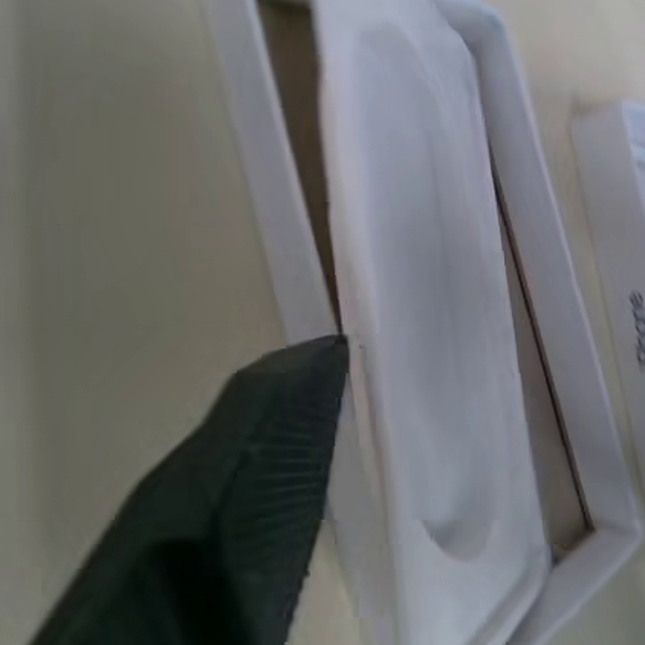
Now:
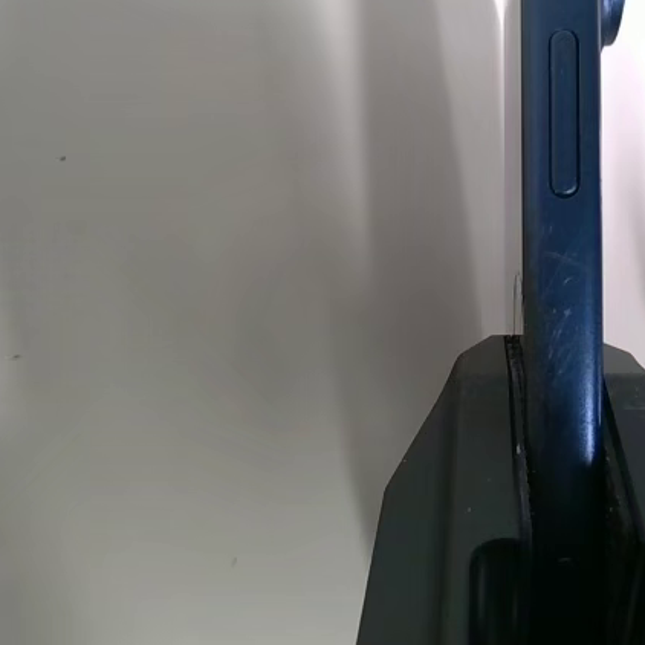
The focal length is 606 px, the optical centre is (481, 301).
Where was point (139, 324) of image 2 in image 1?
out of view
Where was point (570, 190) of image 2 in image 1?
moved
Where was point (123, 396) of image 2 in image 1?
out of view
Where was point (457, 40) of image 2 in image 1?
out of view
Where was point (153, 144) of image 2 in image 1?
out of view
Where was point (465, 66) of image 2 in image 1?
out of view
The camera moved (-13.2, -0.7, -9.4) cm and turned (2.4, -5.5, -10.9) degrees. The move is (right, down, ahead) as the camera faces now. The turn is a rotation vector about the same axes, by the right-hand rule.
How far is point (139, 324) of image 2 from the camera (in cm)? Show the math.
In image 1: out of view, so can't triangulate
Depth by eye ≈ 9.6 cm
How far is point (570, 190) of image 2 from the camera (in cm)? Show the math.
In image 1: it moved, so can't triangulate
Depth by eye ≈ 7.0 cm
